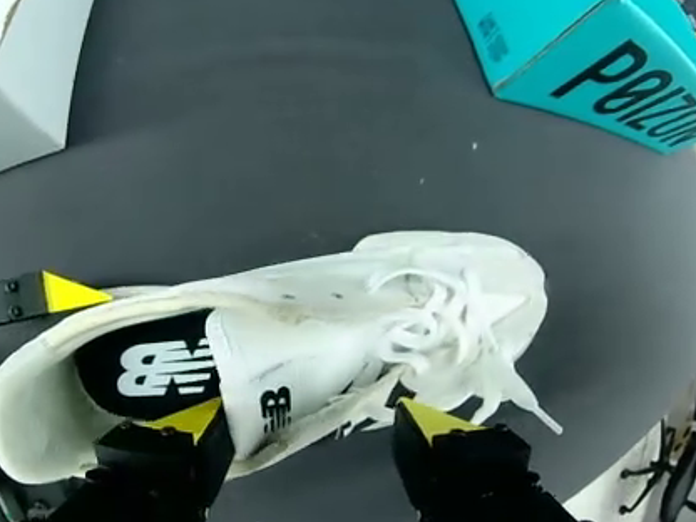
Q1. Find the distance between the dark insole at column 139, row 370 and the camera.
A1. roughly 0.142 metres

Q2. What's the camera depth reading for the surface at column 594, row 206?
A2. roughly 0.288 metres

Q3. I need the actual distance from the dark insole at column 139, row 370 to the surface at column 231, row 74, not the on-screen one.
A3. roughly 0.196 metres

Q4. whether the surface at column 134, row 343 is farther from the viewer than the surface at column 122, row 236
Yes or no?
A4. no

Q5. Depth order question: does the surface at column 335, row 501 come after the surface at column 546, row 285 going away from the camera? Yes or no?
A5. no

